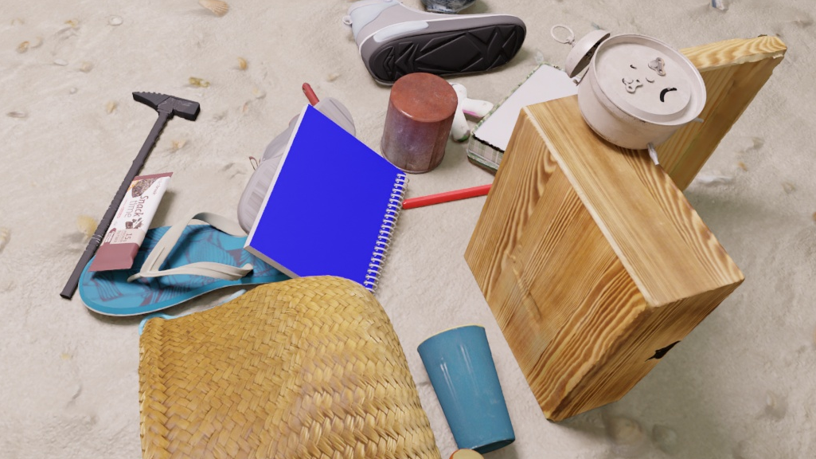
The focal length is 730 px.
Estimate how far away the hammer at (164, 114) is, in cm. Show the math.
Opposite edges: (194, 101), (60, 294)
True span parallel to the image plane ≈ 29.9 cm
Span in pixels = √((194 − 60)² + (294 − 101)²) = 235 px
Distance = focal length × true span / span in pixels = 730 × 29.9 / 235 = 92.9 cm
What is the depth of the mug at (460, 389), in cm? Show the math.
Opposite edges: (447, 329), (488, 452)
True span parallel to the image plane ≈ 13.7 cm
Span in pixels = √((488 − 447)² + (452 − 329)²) = 130 px
Distance = focal length × true span / span in pixels = 730 × 13.7 / 130 = 76.9 cm
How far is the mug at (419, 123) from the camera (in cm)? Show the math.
Opposite edges: (429, 73), (405, 172)
True span parallel to the image plane ≈ 13.5 cm
Span in pixels = √((429 − 405)² + (172 − 73)²) = 102 px
Distance = focal length × true span / span in pixels = 730 × 13.5 / 102 = 96.6 cm
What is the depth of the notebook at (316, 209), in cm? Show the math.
Opposite edges: (354, 135), (290, 277)
True span parallel to the image plane ≈ 18.5 cm
Span in pixels = √((354 − 290)² + (277 − 135)²) = 156 px
Distance = focal length × true span / span in pixels = 730 × 18.5 / 156 = 86.6 cm
